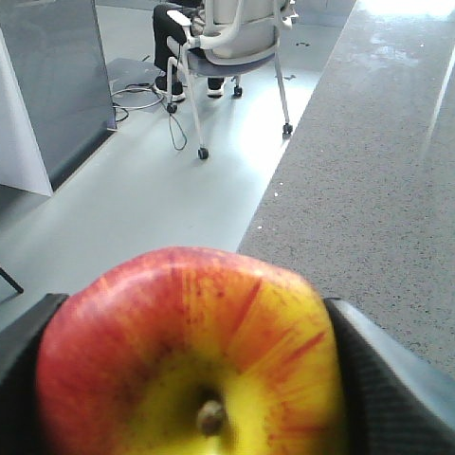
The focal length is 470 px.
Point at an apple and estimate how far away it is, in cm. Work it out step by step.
Position in the image: (194, 351)
Endpoints: (39, 350), (336, 350)
Span in the image = 336 - 39 = 297 px
Physical span: about 6.0 cm
Distance from the camera = focal length * physical span / span in the image = 470 * 6.0 / 297 = 9.5 cm
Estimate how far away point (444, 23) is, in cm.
133.1
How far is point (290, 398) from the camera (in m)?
0.09
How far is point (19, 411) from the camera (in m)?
0.09
